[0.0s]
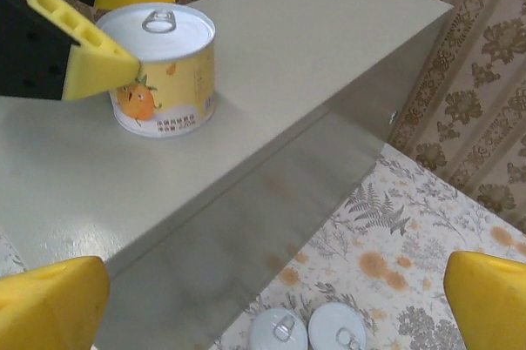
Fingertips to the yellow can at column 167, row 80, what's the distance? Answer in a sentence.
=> The gap from the gripper tips to the yellow can at column 167, row 80 is around 147 mm.
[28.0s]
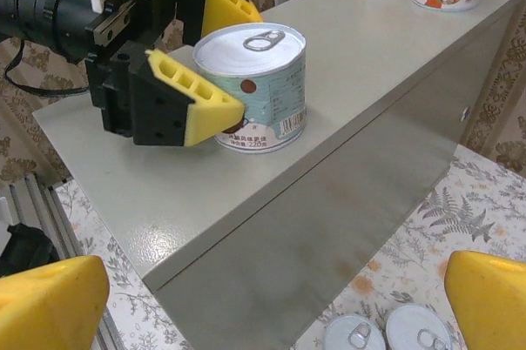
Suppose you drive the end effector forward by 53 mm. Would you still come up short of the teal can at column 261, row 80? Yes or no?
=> yes
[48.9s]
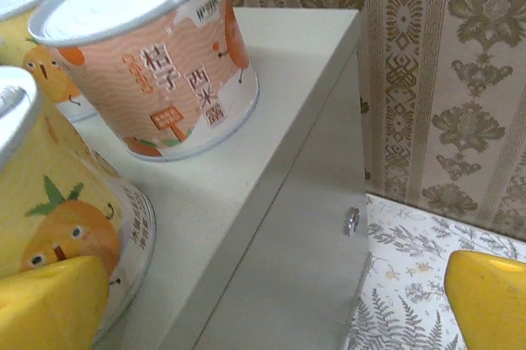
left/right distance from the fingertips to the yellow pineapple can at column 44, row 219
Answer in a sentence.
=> The side offset from the fingertips to the yellow pineapple can at column 44, row 219 works out to 57 mm left.
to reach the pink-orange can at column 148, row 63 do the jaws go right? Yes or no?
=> no
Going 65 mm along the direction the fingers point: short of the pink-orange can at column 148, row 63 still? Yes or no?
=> no
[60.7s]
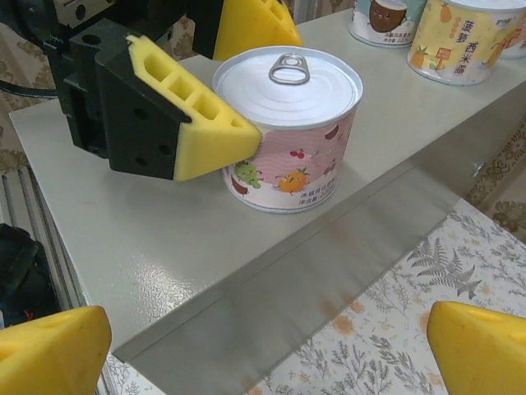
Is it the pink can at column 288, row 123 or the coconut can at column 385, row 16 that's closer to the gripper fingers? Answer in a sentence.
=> Relative to the fingertips, the closer of the pink can at column 288, row 123 and the coconut can at column 385, row 16 is the pink can.
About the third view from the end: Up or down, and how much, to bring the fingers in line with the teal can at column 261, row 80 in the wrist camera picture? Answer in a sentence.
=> Aligning the fingers with the teal can at column 261, row 80, as seen in the wrist camera, takes a vertical move of 18 mm up.
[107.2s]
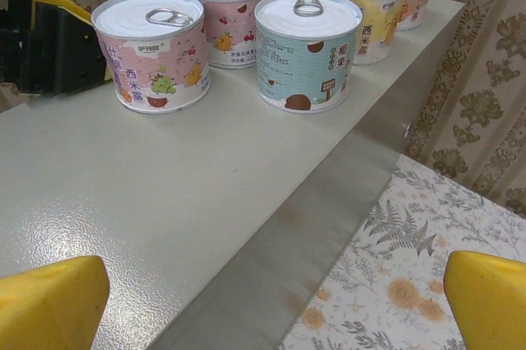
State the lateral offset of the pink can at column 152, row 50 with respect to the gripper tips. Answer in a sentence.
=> In the left-right direction, the pink can at column 152, row 50 is displaced from the claw by 77 mm left.
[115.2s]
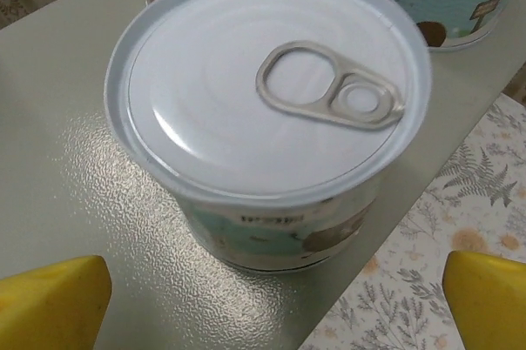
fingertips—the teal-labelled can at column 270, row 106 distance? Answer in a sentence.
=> The separation between the fingertips and the teal-labelled can at column 270, row 106 measures 47 mm.
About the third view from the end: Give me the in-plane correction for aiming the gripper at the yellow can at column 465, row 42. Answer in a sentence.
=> In its own frame, the gripper should go toward the yellow can at column 465, row 42 by 162 mm right and 77 mm up.
